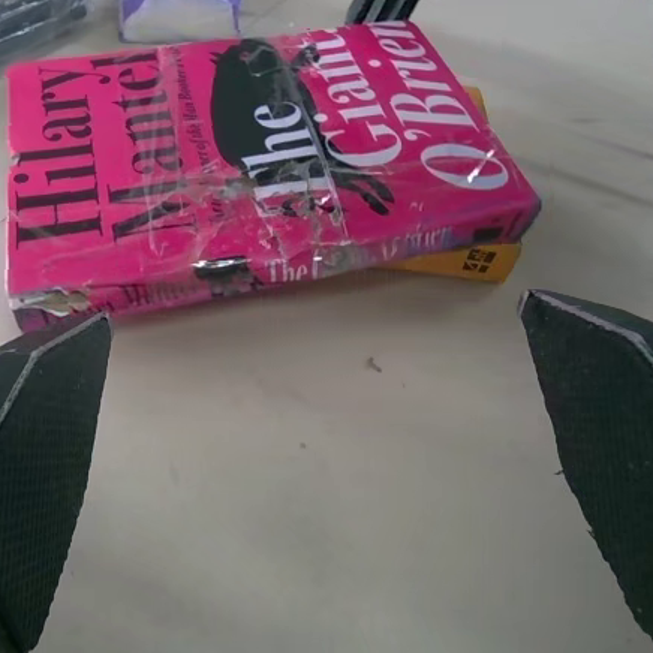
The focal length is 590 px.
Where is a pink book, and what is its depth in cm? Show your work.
Pixel: (207, 169)
Edges: (9, 198), (488, 128)
Span in pixels = √((488 - 9)² + (198 - 128)²) = 484 px
Actual span ≈ 18.9 cm
Distance from the camera = focal length × actual span / span in pixels = 590 × 18.9 / 484 = 23.0 cm
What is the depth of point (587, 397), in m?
0.080
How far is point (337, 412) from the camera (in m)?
0.205
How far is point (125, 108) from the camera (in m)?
0.241
